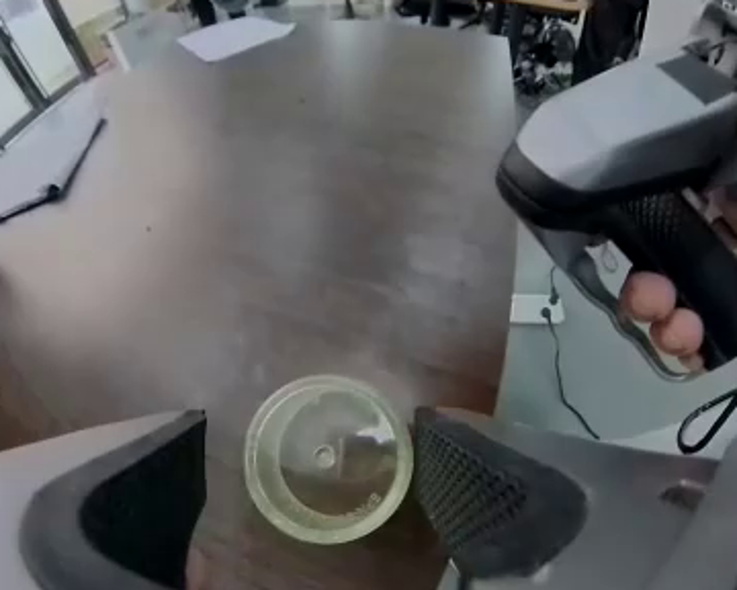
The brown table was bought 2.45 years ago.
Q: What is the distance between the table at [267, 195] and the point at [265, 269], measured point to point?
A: ~8.3 cm.
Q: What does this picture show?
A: A gripper's two dark, textured jaws are on either side of a clear round container on a brown table, with another handheld device on the right and a cluttered room behind.
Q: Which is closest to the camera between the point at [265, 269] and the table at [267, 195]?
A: The point at [265, 269].
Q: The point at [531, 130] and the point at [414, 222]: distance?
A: ~18.9 cm.
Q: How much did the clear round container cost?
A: Can't tell from the photo.
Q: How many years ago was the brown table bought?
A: The brown table was bought 2.45 years ago.
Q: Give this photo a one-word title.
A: Gripping
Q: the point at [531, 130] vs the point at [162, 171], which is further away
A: The point at [162, 171].
